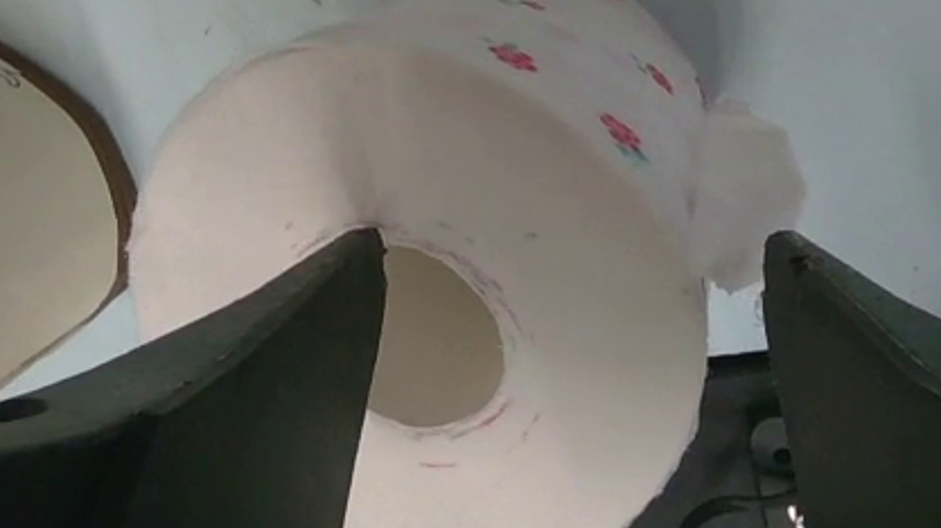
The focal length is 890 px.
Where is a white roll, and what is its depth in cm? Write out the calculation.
Location: (511, 122)
Edges: (251, 63), (683, 446)
Size in pixels = sqrt((683 - 251)^2 + (446 - 63)^2) = 577 px
Real size ≈ 10.0 cm
Distance = focal length * real size / size in pixels = 890 * 10.0 / 577 = 15.4 cm
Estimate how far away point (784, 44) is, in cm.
24.2
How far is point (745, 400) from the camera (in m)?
0.273
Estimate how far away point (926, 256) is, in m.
0.254
